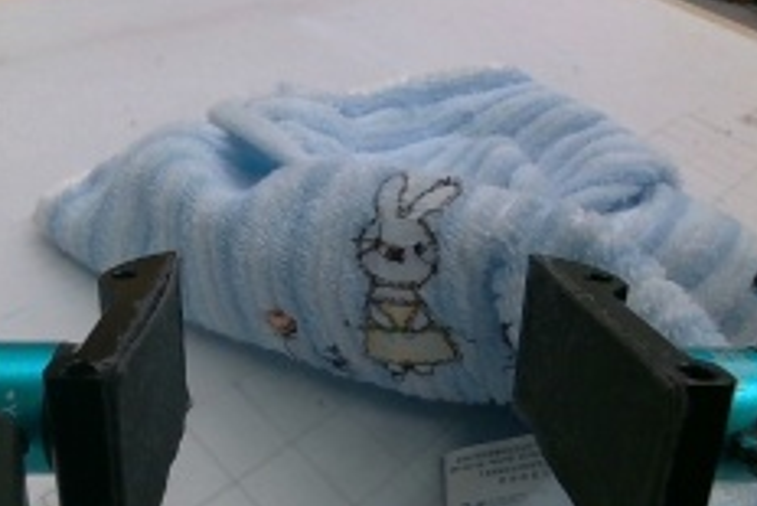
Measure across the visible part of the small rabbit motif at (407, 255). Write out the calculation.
True size ≈ 4.9 cm
Edge pixels: (407, 181), (407, 370)
Size in the image = 370 - 181 = 189 px
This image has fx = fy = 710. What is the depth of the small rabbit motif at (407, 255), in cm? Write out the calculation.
Depth = focal length * true size / size in the image = 710 * 4.9 / 189 = 18.4 cm
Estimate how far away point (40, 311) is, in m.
0.208
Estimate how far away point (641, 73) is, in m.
0.434
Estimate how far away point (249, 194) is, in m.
0.193
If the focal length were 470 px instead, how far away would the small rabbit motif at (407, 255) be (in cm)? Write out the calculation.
Depth = focal length * true size / size in the image = 470 * 4.9 / 189 = 12.2 cm
